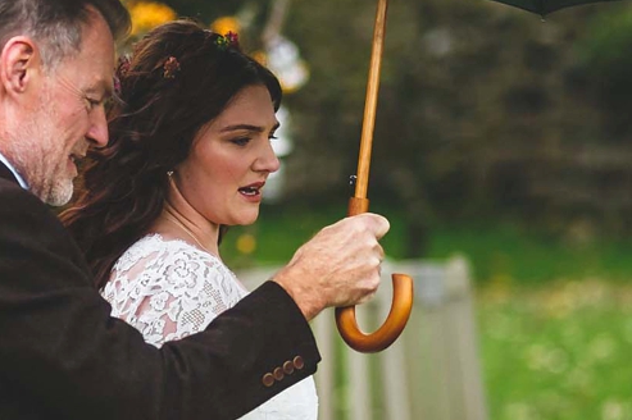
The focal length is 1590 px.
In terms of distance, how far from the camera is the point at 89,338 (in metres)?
2.10

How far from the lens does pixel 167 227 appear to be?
110 inches

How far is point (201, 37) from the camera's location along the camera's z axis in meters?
2.80

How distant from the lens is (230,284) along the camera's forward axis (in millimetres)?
2749

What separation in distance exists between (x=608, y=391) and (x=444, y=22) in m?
7.74

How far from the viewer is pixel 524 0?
3306mm

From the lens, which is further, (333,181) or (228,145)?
(333,181)

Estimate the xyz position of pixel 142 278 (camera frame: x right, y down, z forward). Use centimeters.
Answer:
(-29, 12, 266)

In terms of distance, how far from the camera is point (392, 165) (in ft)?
53.8

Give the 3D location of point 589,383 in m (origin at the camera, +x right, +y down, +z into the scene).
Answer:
(1.69, 1.08, 9.92)

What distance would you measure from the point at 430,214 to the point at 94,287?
46.2 ft

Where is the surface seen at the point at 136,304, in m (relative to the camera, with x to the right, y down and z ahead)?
(-0.30, 0.16, 2.63)

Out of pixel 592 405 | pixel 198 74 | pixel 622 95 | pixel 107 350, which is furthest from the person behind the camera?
pixel 622 95

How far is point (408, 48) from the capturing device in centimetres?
1653

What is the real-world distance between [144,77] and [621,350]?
8.46 metres

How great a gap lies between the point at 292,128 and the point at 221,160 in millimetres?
12515

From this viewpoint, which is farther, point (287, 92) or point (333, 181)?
point (333, 181)

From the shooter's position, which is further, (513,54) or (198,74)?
(513,54)

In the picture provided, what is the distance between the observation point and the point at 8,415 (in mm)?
2146

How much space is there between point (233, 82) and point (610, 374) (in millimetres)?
7716

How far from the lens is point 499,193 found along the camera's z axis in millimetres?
16631

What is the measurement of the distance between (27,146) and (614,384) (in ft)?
26.3

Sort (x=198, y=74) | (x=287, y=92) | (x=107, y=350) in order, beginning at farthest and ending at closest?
(x=287, y=92) → (x=198, y=74) → (x=107, y=350)
